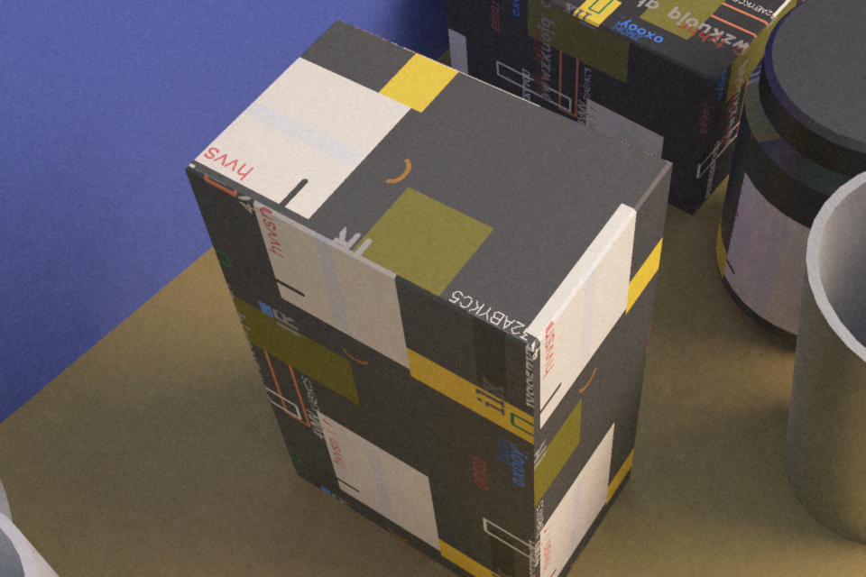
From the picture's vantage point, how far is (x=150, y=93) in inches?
15.38

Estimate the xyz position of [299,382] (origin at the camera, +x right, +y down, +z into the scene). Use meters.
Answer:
(-0.038, 0.026, 0.332)

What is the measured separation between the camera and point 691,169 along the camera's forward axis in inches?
17.00

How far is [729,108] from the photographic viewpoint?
1.379 ft

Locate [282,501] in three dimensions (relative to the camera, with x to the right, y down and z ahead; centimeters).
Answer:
(-5.0, 7.1, 39.4)

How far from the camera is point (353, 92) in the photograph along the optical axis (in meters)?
0.282

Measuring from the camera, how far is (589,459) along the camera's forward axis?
0.325 metres

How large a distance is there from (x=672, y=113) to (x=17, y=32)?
219mm

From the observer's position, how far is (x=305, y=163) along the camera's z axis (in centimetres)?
27.0

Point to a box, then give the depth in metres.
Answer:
[441,297], 0.245 metres

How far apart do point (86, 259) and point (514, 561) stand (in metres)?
0.184

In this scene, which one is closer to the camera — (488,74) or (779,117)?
(779,117)

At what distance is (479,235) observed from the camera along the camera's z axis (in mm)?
254

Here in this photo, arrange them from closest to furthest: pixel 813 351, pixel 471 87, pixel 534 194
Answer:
pixel 534 194
pixel 471 87
pixel 813 351

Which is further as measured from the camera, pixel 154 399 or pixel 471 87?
pixel 154 399

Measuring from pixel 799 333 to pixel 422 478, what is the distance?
112mm

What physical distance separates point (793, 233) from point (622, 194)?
0.131 meters

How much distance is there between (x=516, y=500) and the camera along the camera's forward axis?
0.982 feet
